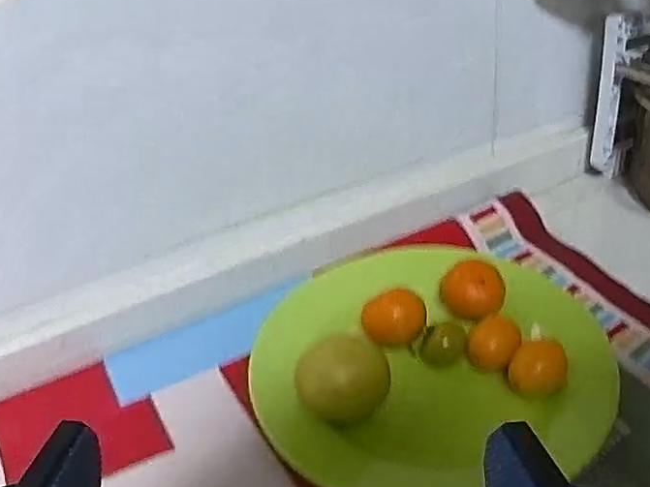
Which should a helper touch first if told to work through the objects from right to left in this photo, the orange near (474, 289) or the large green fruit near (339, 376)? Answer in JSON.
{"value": "the orange"}
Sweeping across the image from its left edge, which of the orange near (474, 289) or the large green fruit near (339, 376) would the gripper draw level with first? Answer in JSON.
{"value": "the large green fruit"}
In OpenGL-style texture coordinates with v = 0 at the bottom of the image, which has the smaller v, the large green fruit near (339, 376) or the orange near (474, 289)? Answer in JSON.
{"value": "the large green fruit"}
